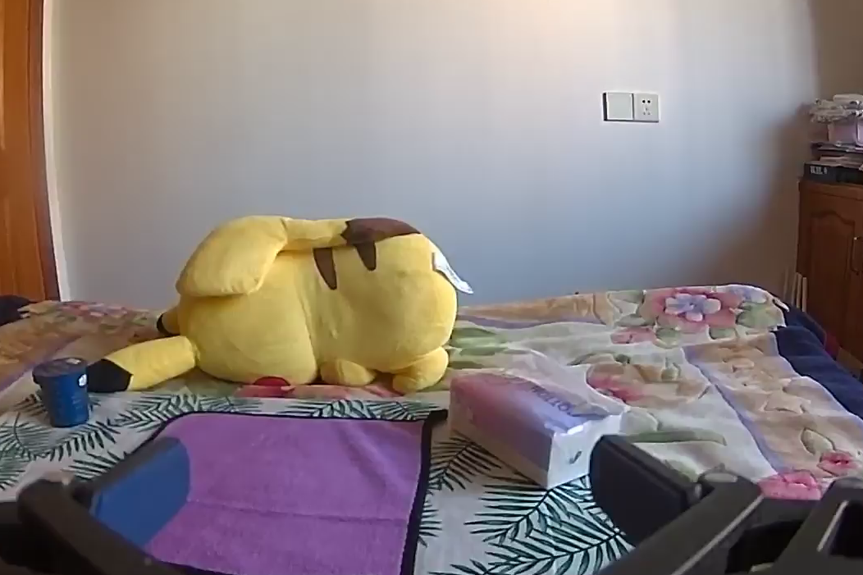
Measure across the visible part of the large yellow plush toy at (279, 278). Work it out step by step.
Actual span ≈ 21.4 cm
Endpoints: (279, 217), (279, 378)
Span in pixels = 378 - 217 = 161 px
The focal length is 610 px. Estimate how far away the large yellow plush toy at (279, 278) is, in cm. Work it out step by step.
Depth = focal length * actual span / span in pixels = 610 * 21.4 / 161 = 81.1 cm
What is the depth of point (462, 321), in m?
1.00
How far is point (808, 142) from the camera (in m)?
1.53
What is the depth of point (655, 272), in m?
1.70
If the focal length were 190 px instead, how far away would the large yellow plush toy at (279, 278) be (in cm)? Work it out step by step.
Depth = focal length * actual span / span in pixels = 190 * 21.4 / 161 = 25.3 cm
